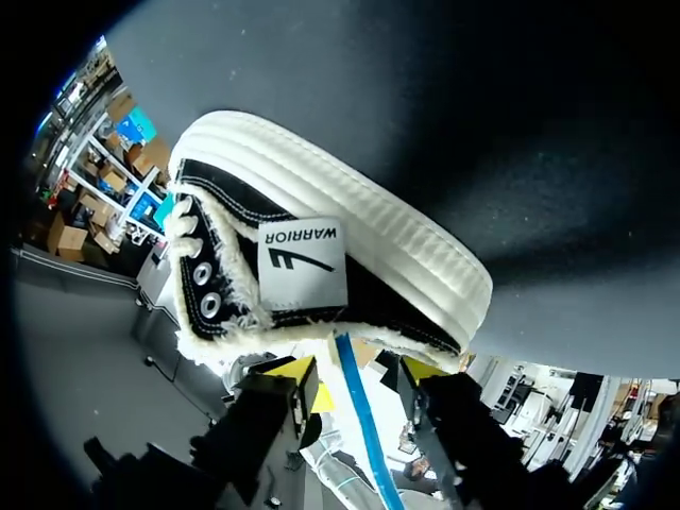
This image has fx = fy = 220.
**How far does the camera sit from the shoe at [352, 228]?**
8.8 cm

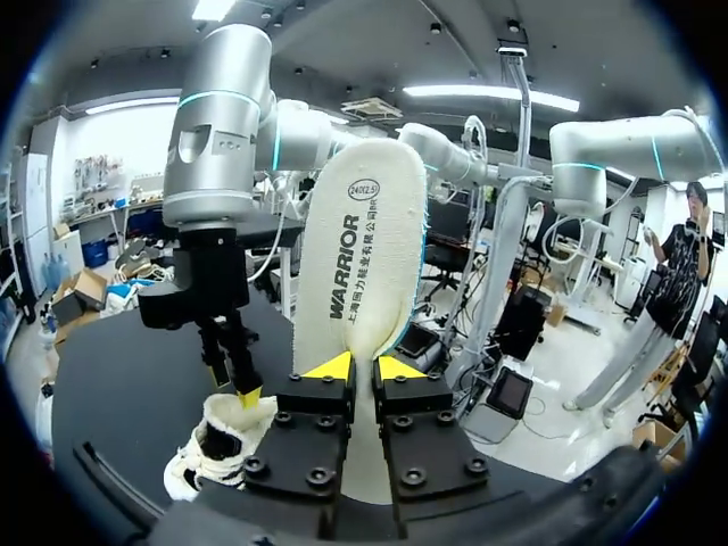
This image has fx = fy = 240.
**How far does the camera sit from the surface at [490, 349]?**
112.9 cm

